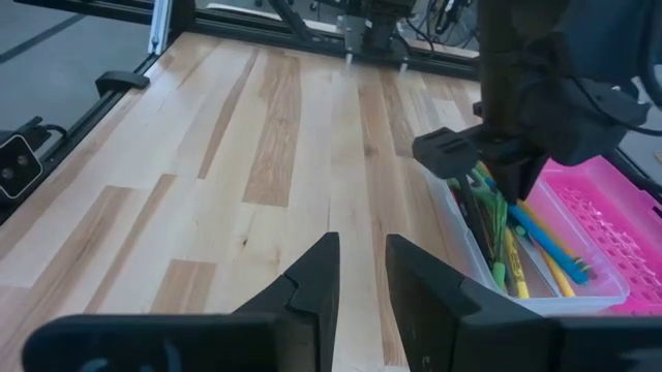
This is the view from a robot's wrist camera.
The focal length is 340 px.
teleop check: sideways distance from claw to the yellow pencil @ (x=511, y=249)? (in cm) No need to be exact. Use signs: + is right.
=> 17
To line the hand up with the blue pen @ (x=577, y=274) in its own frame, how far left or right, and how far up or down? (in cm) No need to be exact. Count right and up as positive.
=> 23, -13
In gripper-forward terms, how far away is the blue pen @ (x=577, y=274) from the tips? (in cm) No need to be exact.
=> 18
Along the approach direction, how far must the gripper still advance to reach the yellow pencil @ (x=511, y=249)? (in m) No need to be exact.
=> 0.20
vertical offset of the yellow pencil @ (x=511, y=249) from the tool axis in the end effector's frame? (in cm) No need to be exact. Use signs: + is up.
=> -12
